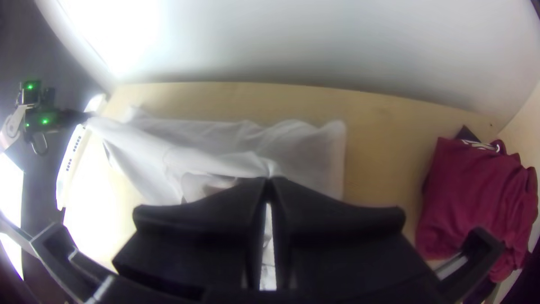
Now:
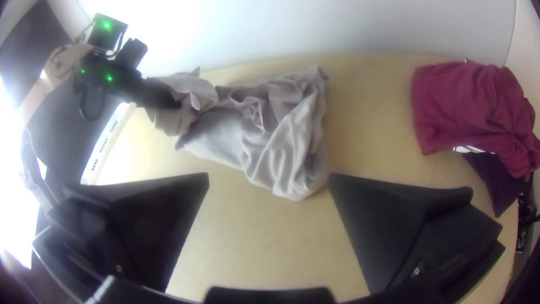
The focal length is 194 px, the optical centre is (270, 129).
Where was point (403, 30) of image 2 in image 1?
[426, 63]
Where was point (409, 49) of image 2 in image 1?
[426, 85]
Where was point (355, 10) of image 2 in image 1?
[374, 29]
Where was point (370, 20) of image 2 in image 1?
[390, 45]
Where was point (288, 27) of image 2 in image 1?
[279, 37]
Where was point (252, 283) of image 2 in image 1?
out of view
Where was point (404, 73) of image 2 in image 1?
[421, 135]
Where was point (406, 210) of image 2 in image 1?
on the gripper
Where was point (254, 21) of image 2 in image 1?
[235, 24]
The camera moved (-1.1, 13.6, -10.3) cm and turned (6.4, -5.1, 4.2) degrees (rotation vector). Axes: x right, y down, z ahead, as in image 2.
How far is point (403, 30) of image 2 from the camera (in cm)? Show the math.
In image 1: (426, 63)
Lens distortion: too large to triangulate
Depth ≈ 38.5 cm
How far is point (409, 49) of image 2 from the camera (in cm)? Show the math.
In image 1: (426, 85)
Lens distortion: too large to triangulate
Depth ≈ 42.1 cm
